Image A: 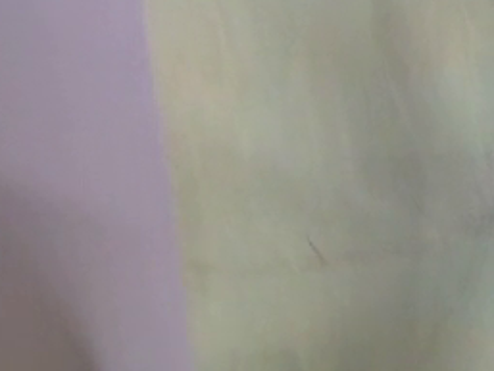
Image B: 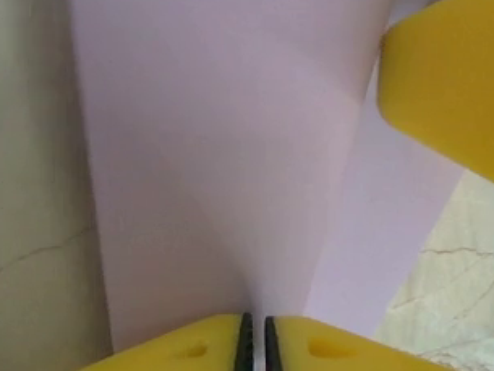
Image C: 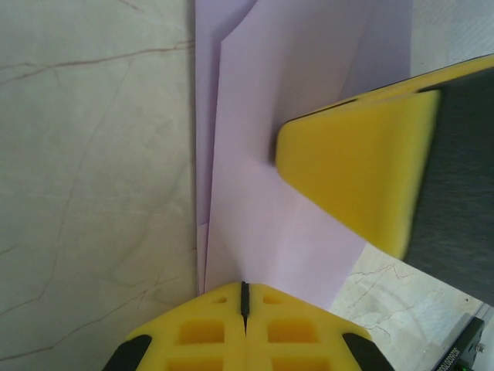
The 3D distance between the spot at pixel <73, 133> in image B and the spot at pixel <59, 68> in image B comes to 9 millimetres.
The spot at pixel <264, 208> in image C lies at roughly 93 millimetres from the camera.
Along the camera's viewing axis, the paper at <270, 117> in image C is 85 millimetres out.
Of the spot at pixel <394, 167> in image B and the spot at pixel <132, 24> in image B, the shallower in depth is the spot at pixel <132, 24> in image B.
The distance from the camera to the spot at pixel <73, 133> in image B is 81 millimetres.
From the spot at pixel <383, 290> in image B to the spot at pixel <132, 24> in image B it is 84 millimetres.
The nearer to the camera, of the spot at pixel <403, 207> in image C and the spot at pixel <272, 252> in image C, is the spot at pixel <403, 207> in image C.
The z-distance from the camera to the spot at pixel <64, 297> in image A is 95 millimetres.
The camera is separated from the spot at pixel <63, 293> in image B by 86 millimetres.
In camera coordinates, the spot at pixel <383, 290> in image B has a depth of 138 millimetres.
